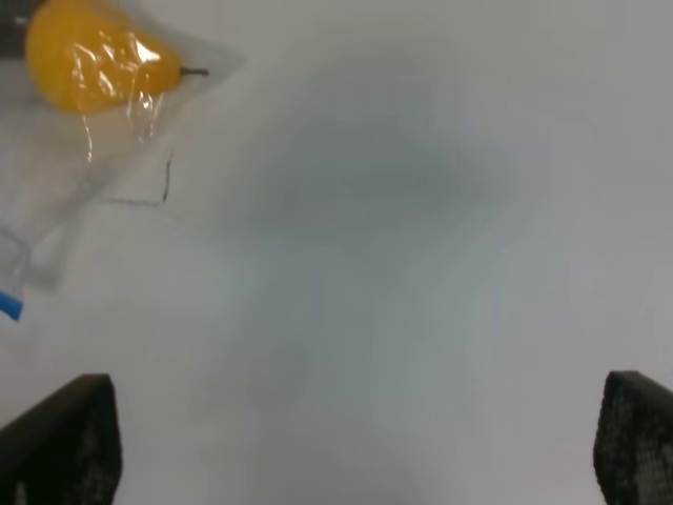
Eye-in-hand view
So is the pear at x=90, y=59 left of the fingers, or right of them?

left

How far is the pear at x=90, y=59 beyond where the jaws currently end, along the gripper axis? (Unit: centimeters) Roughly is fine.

33

